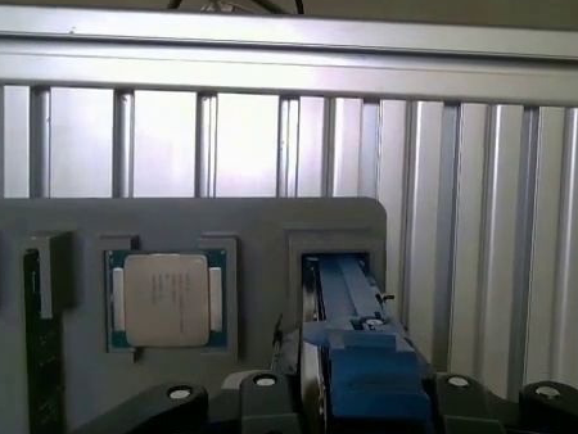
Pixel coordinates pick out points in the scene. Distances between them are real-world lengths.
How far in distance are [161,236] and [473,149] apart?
0.16 meters

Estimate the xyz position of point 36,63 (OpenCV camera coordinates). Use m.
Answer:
(-0.123, -0.075, 0.247)

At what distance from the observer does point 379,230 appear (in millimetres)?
254

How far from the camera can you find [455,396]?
11.0 cm

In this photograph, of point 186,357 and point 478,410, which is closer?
point 478,410

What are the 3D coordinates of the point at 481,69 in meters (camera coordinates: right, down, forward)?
(0.101, -0.077, 0.261)

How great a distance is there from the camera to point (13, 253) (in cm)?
23.7

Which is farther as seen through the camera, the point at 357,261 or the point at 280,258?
the point at 280,258

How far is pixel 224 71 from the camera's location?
0.25 metres

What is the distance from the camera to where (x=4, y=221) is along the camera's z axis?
0.24 m

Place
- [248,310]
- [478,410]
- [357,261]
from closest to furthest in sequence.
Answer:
[478,410], [357,261], [248,310]

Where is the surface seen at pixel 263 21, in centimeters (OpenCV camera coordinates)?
(-1.3, -9.9, 25.3)

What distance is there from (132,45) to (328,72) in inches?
3.85

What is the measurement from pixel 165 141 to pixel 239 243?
0.204 ft

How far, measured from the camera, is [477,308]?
0.26 m

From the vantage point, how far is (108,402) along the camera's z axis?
0.25 meters

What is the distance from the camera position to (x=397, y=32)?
25.6 cm

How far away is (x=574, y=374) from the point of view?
0.871 ft

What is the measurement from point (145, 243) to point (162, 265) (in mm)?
17

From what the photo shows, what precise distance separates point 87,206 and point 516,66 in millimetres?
229

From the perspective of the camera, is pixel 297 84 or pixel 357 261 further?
pixel 297 84

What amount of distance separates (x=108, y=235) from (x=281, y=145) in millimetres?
94

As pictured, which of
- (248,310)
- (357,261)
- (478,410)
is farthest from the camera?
(248,310)
